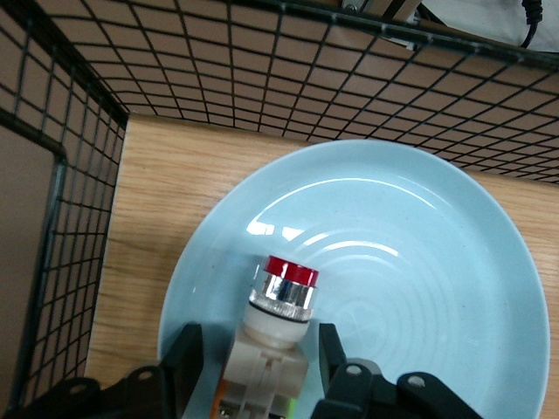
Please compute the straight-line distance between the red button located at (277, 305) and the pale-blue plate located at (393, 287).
0.07 metres
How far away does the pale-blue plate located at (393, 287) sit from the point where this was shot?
0.18 metres
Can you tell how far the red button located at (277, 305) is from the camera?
0.14 metres
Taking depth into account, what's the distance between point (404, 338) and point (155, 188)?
0.15 metres
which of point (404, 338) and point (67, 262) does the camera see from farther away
point (404, 338)
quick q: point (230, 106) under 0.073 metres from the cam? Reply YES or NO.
NO
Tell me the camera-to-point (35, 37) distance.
0.10 metres
